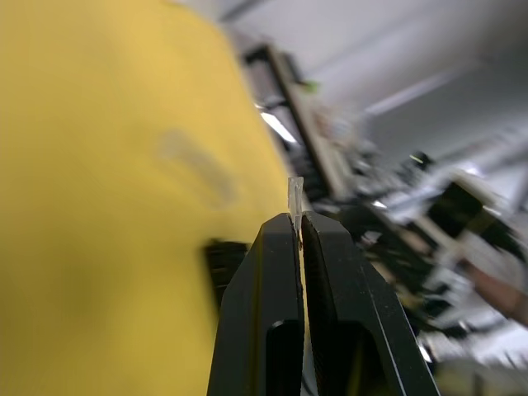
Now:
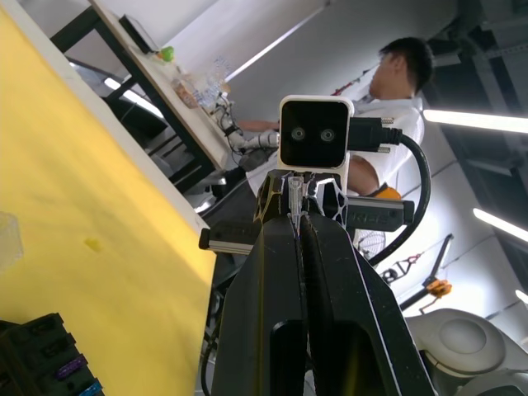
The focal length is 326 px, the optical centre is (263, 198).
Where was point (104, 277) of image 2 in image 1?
hidden
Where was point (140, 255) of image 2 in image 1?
hidden
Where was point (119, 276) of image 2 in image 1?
hidden
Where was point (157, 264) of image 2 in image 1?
hidden
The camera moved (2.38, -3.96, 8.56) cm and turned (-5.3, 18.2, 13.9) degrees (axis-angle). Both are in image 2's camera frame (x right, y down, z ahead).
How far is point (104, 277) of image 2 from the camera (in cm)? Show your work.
Match in image 1: hidden, so can't triangulate
Depth by eye ≈ 31.8 cm
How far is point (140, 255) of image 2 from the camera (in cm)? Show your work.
Match in image 1: hidden, so can't triangulate
Depth by eye ≈ 40.0 cm
